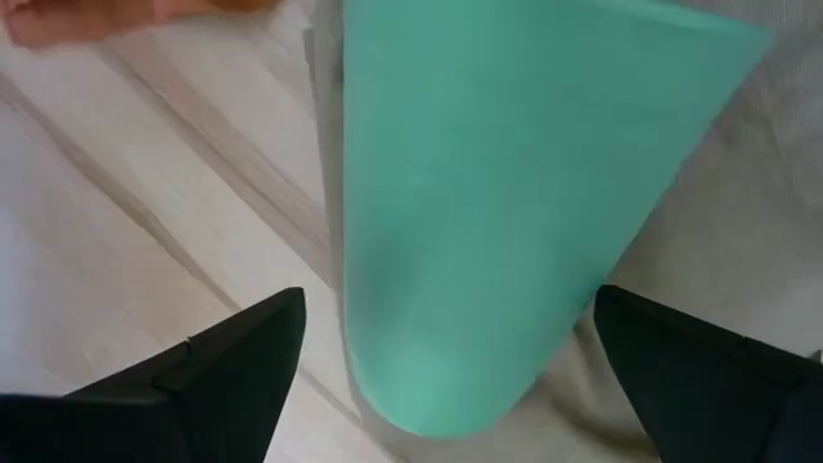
<question>What is the depth gap between the gripper fingertips and the tan cloth at column 724, row 256, along the approach direction only? Reply in plain English.</question>
<answer>2.1 centimetres in the pointing direction.</answer>
<question>Report the horizontal and vertical correction that brings the gripper in line with the tan cloth at column 724, row 256. Reply in plain English.</question>
<answer>Jog 8.6 centimetres right and 0.6 centimetres up.</answer>
